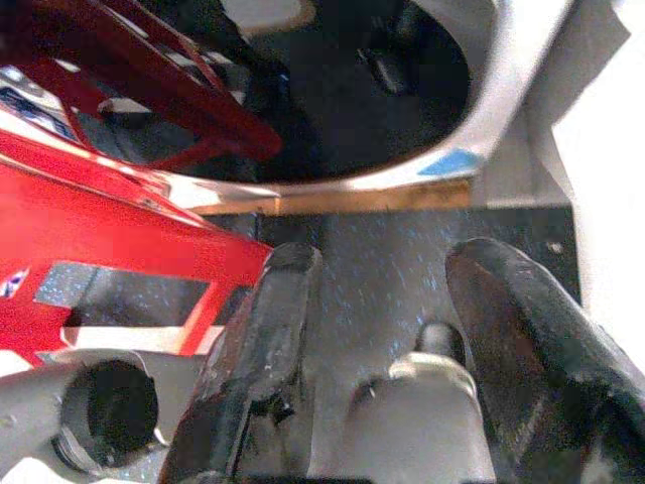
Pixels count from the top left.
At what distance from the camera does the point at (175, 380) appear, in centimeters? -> 40 cm
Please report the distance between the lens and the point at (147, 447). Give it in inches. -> 13 in
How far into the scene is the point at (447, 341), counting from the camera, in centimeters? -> 58 cm
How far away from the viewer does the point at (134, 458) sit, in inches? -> 12 in
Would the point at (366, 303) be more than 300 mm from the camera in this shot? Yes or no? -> yes
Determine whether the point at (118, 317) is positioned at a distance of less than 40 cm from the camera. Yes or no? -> no
